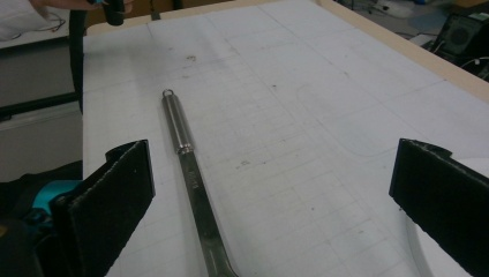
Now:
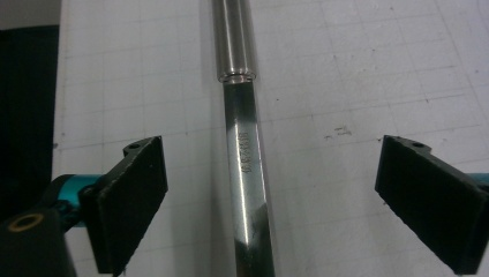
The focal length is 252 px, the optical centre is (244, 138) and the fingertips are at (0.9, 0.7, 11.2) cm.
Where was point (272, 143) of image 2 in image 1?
[209, 177]
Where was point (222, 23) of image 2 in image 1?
[172, 124]
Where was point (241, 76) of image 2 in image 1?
[186, 148]
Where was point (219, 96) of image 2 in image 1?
[177, 162]
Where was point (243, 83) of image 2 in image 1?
[189, 152]
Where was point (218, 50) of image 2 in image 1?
[172, 138]
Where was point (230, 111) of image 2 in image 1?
[183, 165]
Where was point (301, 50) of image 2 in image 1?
[217, 133]
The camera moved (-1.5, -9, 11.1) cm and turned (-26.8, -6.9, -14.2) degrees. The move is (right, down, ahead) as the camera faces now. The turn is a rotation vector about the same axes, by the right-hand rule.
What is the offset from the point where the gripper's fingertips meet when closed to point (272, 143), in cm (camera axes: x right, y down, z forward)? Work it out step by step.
Same point in image 1: (209, 177)
Lens distortion: small
With the camera's turn undone = (209, 177) rotated by (26.8, 6.9, 14.2) degrees = (245, 51)
Shift in y = 51 - 143 = -92 px
Pixels from centre = 51 - 138 = -87 px
Depth = (focal length * move down - pixels from centre * move ahead) / shift = (252 * (-9) - (-87) * 11.1) / (-92) = (-2268 - (-965.7)) / (-92) = -1302.3 / (-92) = 14.2 cm
Right of the camera = (x - centre x) * depth / focal length = (272 - 244) * 14.2 / 252 = 1.6 cm
Down from the camera = (y - centre y) * depth / focal length = (143 - 138) * 14.2 / 252 = 0.3 cm
From the fingertips = (right, down, depth) - fingertips = (1.6, 0.3, 14.2) - (0.9, 0.7, 11.2) = (0.7, -0.4, 3.0) cm
Would closing now pinch that exact spot? no
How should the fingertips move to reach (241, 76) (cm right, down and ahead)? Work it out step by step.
Same point in image 1: (186, 148)
Lens distortion: small
With the camera's turn undone = (186, 148) rotated by (26.8, 6.9, 14.2) degrees = (228, 13)
Shift in y = 13 - 76 = -63 px
Pixels from centre = 13 - 138 = -125 px
Depth = (focal length * move down - pixels from centre * move ahead) / shift = (252 * (-9) - (-125) * 11.1) / (-63) = (-2268 - (-1387.5)) / (-63) = -880.5 / (-63) = 14.0 cm
Right of the camera = (x - centre x) * depth / focal length = (241 - 244) * 14.0 / 252 = -0.2 cm
Down from the camera = (y - centre y) * depth / focal length = (76 - 138) * 14.0 / 252 = -3.4 cm
From the fingertips = (right, down, depth) - fingertips = (-0.2, -3.4, 14.0) - (0.9, 0.7, 11.2) = (-1.1, -4.1, 2.8) cm
Would closing now pinch that exact spot? no
